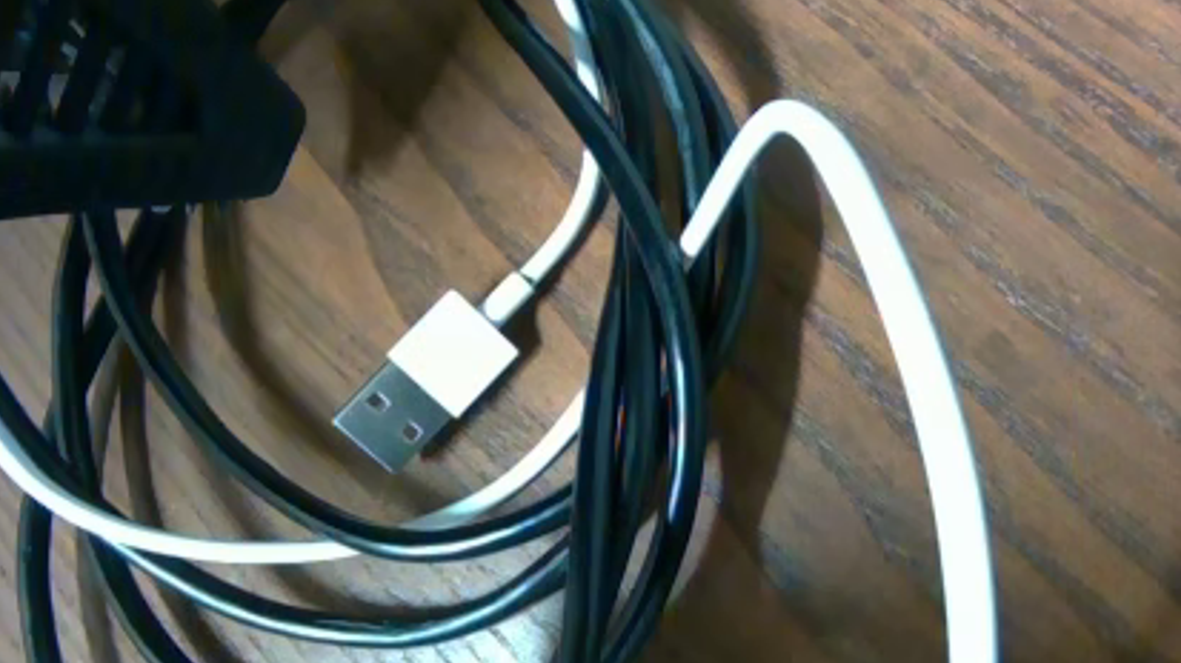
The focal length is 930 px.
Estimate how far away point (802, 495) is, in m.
0.126
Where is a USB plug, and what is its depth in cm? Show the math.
Pixel: (456, 352)
Edges: (360, 448), (487, 321)
Size in the image = √((487 - 360)² + (448 - 321)²) = 180 px
Actual size ≈ 2.7 cm
Depth = focal length · actual size / size in the image = 930 · 2.7 / 180 = 13.9 cm
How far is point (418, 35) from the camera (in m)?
0.152
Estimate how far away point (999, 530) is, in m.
0.120
